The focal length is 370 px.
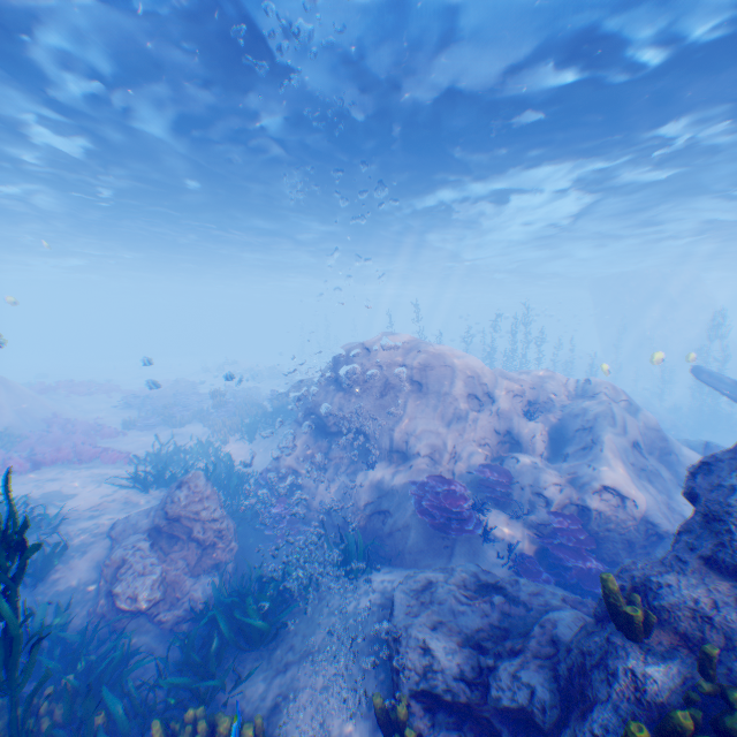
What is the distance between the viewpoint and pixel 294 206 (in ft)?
68.8

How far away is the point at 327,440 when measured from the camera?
12.9 metres

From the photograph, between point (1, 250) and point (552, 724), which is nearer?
point (552, 724)

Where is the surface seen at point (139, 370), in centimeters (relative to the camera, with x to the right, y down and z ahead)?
(-3012, 23, 4856)

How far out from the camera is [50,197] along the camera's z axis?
789 inches

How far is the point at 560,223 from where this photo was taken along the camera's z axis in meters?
23.6

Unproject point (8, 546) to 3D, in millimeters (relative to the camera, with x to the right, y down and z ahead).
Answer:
(-3410, 1686, 3492)

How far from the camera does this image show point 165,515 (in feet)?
29.4

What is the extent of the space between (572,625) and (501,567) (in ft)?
9.16

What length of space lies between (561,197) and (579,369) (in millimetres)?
28422

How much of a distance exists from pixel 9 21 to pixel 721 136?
2119cm

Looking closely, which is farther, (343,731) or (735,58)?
(735,58)

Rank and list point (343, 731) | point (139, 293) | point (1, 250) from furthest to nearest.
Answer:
point (139, 293) → point (1, 250) → point (343, 731)

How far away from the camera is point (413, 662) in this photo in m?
4.82

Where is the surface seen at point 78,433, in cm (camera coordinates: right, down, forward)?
(-1475, 331, 1877)

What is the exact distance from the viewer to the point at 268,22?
8.42 meters

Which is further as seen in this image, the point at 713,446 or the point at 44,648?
the point at 713,446

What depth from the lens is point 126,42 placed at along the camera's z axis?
29.7ft

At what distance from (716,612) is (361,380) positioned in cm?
957

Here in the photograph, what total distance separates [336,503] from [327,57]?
12.3 m

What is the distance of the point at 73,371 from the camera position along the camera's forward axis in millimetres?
47688

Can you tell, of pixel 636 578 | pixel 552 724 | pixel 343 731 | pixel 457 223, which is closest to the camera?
pixel 552 724

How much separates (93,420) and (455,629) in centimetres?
2303
